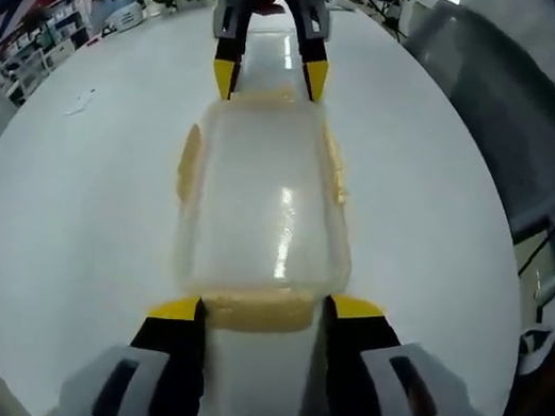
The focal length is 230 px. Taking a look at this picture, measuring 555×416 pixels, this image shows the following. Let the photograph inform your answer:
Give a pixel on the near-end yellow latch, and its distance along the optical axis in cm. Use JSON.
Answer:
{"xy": [258, 311], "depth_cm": 11.9}

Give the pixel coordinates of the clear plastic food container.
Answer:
(263, 202)

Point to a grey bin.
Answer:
(504, 117)

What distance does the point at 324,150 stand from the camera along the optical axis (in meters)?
0.18

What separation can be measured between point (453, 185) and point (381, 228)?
101mm

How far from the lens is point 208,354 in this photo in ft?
0.36

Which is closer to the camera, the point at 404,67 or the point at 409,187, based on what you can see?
the point at 409,187

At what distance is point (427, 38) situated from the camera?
0.954 feet

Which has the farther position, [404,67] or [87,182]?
[404,67]

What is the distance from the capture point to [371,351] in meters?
0.06

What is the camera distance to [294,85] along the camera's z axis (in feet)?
0.74

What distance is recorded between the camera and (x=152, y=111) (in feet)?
0.69

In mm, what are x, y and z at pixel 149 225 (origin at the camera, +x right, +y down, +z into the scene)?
(-95, 14, 148)

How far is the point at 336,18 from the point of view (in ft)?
1.27

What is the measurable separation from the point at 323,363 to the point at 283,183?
0.412 ft

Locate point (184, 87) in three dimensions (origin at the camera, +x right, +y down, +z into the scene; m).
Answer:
(-0.112, -0.144, 0.228)

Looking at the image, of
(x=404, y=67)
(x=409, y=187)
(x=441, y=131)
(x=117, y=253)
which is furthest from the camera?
(x=404, y=67)

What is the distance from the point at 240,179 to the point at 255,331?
10.6 cm

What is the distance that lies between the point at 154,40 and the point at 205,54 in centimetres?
22.1

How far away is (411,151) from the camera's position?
18.3 cm

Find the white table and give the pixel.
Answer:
(78, 202)
